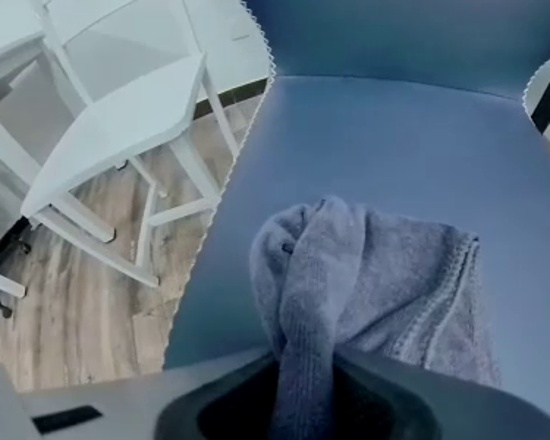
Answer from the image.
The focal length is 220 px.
How far is pixel (201, 267) located from pixel (176, 335)? I need it in inches. Round it.

2 inches

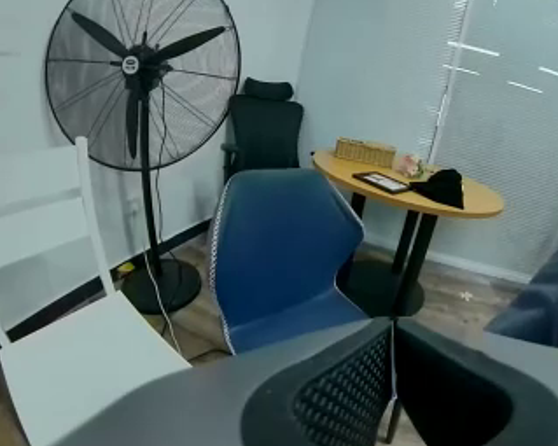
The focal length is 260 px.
How far is pixel (291, 44) located from pixel (383, 284)? I need it in inches. Round it.

70 inches

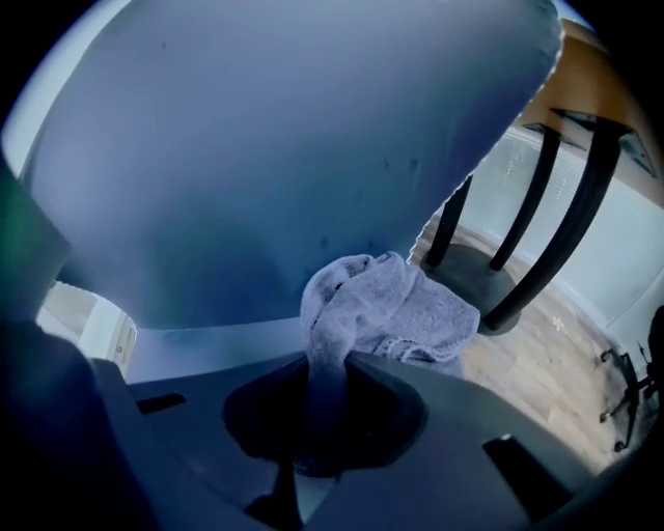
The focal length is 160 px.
How far is pixel (369, 314) located from pixel (470, 269)? I need it in inches. Round it.

33 inches

